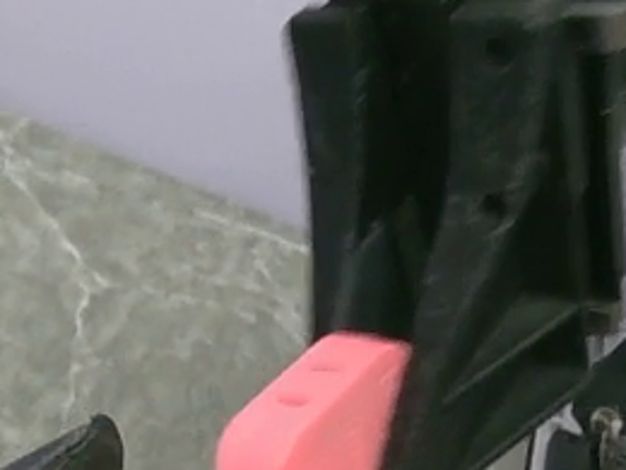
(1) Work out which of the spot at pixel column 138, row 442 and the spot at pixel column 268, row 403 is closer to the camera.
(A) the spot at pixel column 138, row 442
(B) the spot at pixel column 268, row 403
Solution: (B)
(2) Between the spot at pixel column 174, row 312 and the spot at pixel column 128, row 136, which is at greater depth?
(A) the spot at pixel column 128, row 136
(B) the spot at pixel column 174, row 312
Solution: (A)
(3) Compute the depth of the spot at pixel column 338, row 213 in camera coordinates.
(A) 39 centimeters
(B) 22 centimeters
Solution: (B)
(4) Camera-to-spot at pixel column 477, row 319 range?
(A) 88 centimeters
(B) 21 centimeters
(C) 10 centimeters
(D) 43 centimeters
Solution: (B)
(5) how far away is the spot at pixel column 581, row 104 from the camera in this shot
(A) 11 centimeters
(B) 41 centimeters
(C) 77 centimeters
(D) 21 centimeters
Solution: (D)
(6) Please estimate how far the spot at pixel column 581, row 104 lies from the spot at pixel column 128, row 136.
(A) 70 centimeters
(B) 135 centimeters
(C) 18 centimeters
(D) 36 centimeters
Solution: (A)
